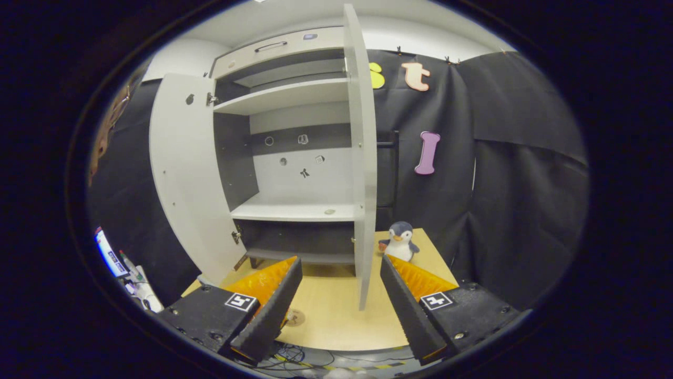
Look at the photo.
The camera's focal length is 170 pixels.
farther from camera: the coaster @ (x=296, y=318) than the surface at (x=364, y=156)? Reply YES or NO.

YES.

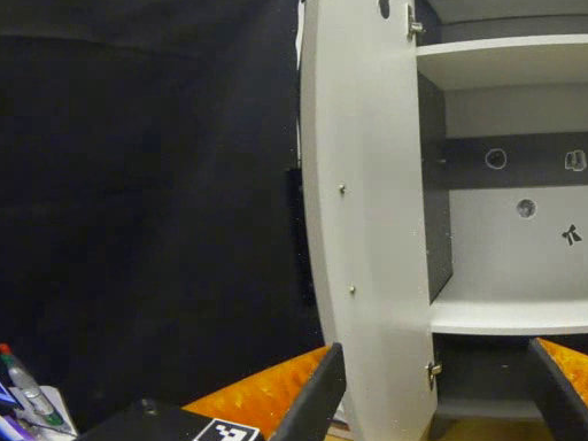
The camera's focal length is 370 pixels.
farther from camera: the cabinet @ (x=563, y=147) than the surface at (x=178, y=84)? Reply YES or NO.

NO.

